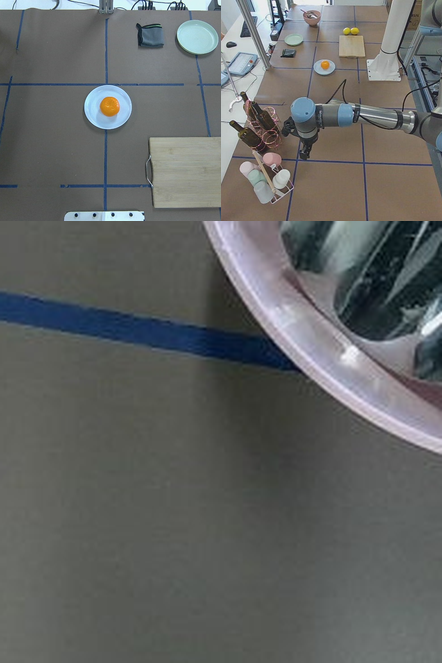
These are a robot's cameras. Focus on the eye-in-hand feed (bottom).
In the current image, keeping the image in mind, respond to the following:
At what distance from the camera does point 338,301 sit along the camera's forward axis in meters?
0.300

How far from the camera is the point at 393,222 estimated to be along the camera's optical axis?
288mm

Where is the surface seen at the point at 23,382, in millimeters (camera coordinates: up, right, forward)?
(21, -68, 384)

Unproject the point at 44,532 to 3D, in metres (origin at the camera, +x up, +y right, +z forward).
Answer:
(-0.032, -0.062, 0.386)

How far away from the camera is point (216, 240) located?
27.4cm

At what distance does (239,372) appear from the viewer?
0.370m

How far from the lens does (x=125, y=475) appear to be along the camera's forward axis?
0.380m

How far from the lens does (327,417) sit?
1.198 feet

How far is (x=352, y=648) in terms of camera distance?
1.208 feet

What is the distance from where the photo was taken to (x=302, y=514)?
369mm

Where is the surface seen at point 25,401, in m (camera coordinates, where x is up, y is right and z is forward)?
(0.014, -0.067, 0.384)

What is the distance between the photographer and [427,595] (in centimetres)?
36.2
